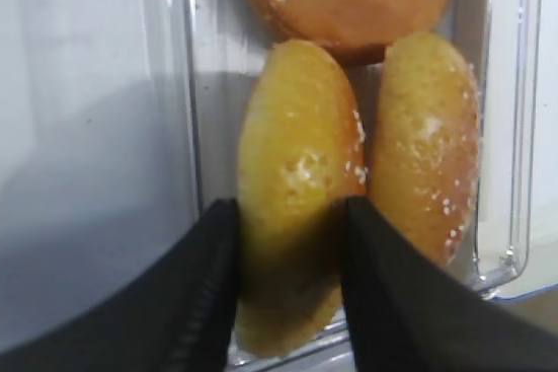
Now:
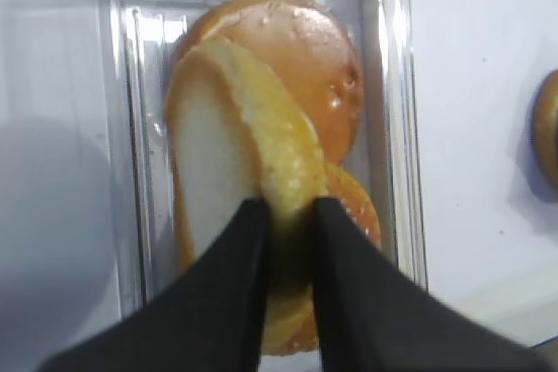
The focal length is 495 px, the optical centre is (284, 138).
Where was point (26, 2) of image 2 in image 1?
out of view
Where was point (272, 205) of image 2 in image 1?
moved
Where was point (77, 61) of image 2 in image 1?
out of view
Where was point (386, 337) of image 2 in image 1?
on the gripper
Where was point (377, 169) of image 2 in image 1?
[469, 50]
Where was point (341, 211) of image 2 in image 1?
on the gripper
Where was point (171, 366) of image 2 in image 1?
on the gripper
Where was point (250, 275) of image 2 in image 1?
on the gripper
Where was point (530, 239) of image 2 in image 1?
out of view
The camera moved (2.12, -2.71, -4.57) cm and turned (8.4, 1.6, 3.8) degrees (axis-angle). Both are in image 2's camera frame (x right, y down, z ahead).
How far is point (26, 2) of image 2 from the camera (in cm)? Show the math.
Same point in image 1: out of view, so can't triangulate
Estimated depth ~ 20.4 cm
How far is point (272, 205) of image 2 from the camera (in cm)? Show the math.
Same point in image 1: it moved, so can't triangulate
Estimated depth ~ 10.9 cm
